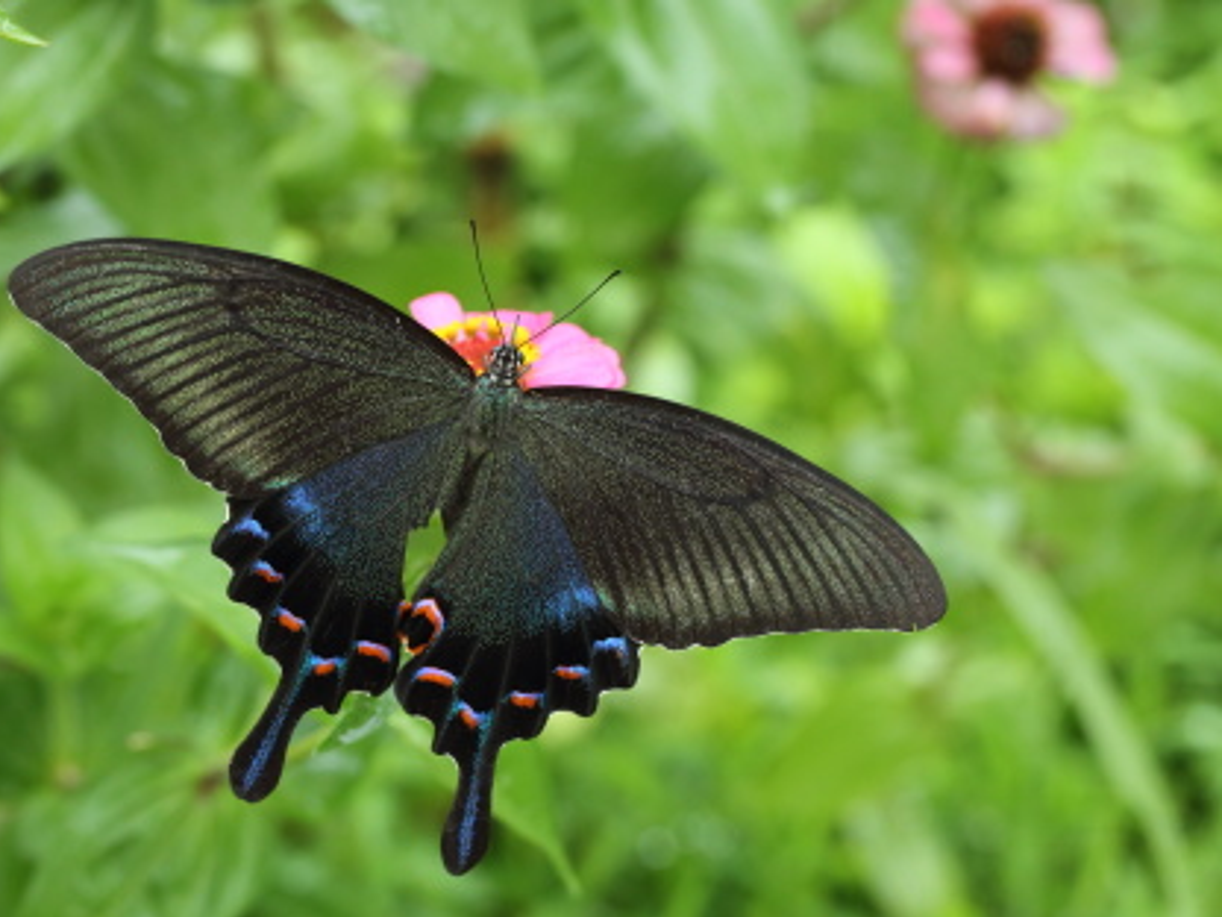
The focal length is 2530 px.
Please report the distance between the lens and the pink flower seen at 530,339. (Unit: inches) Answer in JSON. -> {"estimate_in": 11.4}
